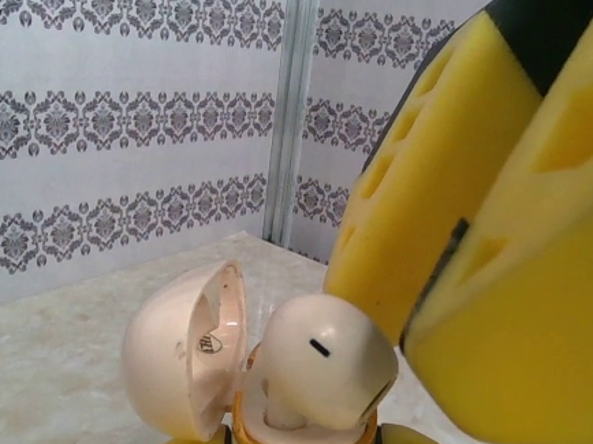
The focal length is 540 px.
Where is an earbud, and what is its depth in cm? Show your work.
Location: (325, 361)
Edges: (256, 360), (397, 363)
Span in the image = √((397 − 256)² + (363 − 360)²) = 141 px
Real span ≈ 2.0 cm
Depth = focal length × real span ÷ span in the image = 540 × 2.0 ÷ 141 = 7.7 cm
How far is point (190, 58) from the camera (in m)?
0.724
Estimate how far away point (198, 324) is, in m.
0.088
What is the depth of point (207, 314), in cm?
9.1
